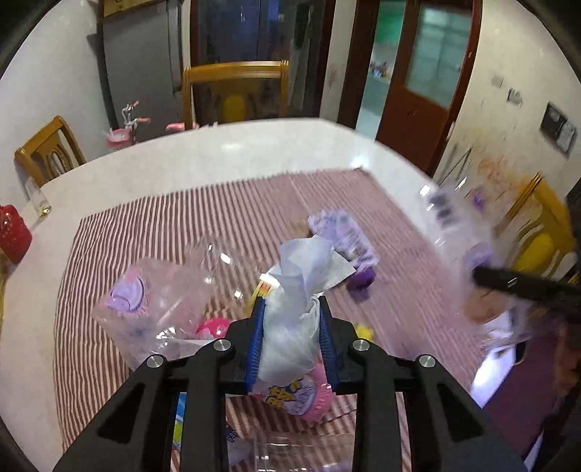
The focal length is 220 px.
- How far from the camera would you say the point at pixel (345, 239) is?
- 28.8 cm.
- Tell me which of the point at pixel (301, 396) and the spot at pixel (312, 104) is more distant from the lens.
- The spot at pixel (312, 104) lies farther out.
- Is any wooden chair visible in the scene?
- Yes, there is.
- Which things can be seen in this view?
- The view shows a white table with a striped covering, assorted plastic packaging and wrappers, a crumpled white item, wooden chairs, a door and dark gripper fingers.
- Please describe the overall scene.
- Dark gripper fingers reach over a white table with a striped covering, where colorful packaging and clear plastic are gathered in a pile. A crumpled white item is near the fingertips in the foreground, and another dark gripper appears at the right side. Wooden chairs surround the table, and a door stands in the background.
